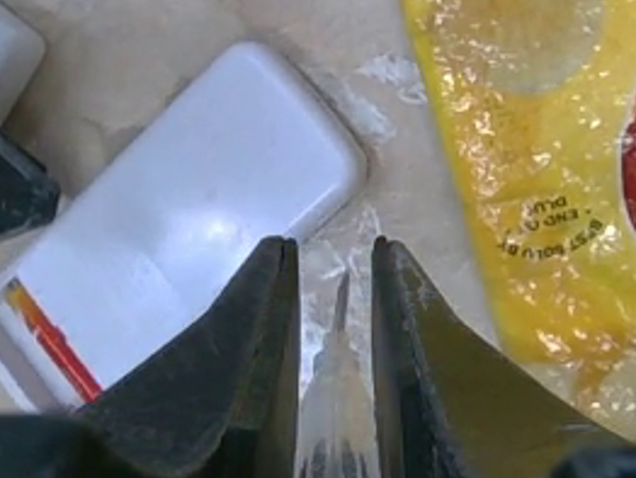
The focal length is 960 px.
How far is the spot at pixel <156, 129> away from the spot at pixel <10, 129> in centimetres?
6.0 cm.
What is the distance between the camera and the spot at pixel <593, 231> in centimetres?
24.1 cm.
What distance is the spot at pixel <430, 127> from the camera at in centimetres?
26.9 cm.
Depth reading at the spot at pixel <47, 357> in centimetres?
30.4 cm.
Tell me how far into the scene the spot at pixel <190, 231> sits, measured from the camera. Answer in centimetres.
27.4 cm.
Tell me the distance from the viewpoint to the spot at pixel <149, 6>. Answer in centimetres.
28.9 cm.
